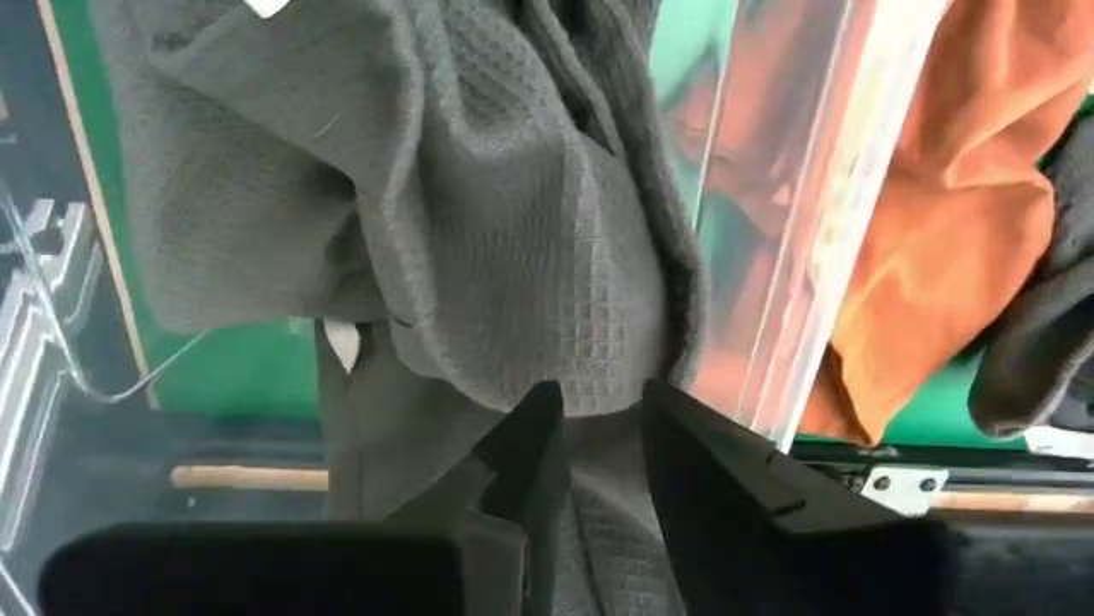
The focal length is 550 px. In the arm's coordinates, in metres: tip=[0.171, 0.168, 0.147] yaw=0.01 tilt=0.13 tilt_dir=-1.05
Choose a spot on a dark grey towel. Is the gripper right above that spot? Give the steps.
Dark grey towel: pixel (1038, 351)
Going straight down, the gripper lands at: (600, 373)
Error right in the picture ≈ 0.216 m
Error up in the picture ≈ -0.064 m (as if seen from straight overhead; perspective puts the point's pixel above the landing spot)
Picture right, in the arm's axes = (cos(yaw), sin(yaw)) = (cos(0.01), sin(0.01)) = (1.000, 0.010)
Picture up, in the arm's axes = (-sin(yaw), cos(yaw)) = (-0.010, 1.000)
Move = error right * picture right + error up * picture up = 0.216 * (1.000, 0.010) + (-0.064) * (-0.010, 1.000) = (0.217, -0.062) m
Goal = tip + move = (0.171, 0.168) + (0.217, -0.062) = (0.388, 0.106) m
Length of the move = sqrt(0.217^2 + (-0.062)^2) = 0.226 m
Lined up (within 0.02 m)? 0.226 >= 0.02, so no
